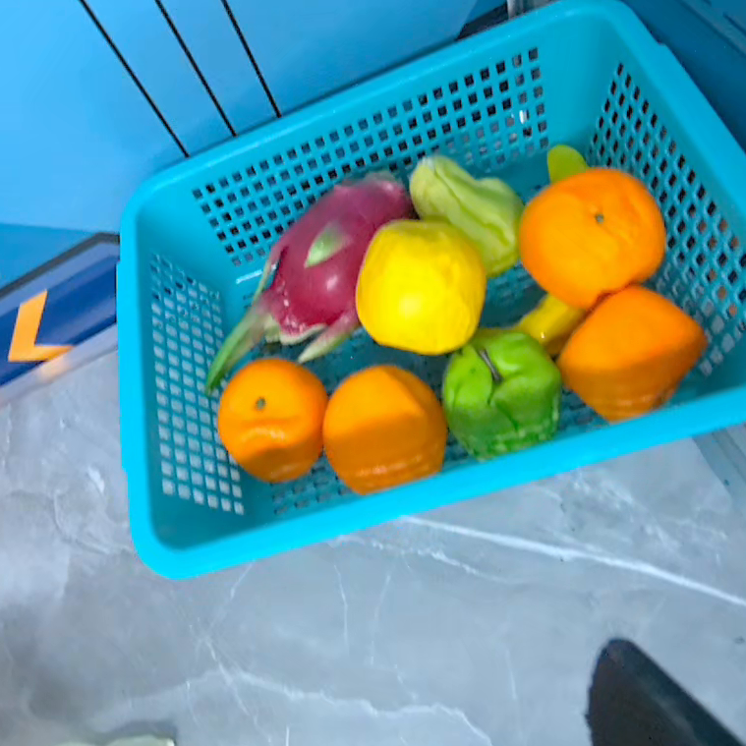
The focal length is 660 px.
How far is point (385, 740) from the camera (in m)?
0.36
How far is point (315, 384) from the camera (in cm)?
42.7
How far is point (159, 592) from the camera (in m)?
0.45
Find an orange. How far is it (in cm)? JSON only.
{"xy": [273, 402], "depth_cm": 41.9}
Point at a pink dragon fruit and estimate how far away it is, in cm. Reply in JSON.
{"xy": [306, 292], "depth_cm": 43.0}
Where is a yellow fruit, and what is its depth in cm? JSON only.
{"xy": [424, 271], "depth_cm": 36.3}
